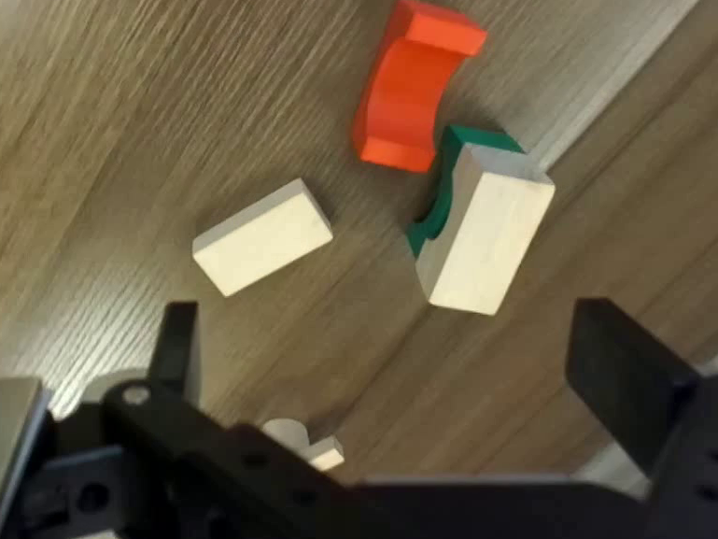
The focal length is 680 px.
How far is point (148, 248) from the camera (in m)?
0.328
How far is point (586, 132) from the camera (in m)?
0.309
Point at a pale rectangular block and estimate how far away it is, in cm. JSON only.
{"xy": [263, 238], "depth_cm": 31.2}
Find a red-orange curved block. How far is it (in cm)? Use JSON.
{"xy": [405, 95], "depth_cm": 28.4}
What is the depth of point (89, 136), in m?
0.297
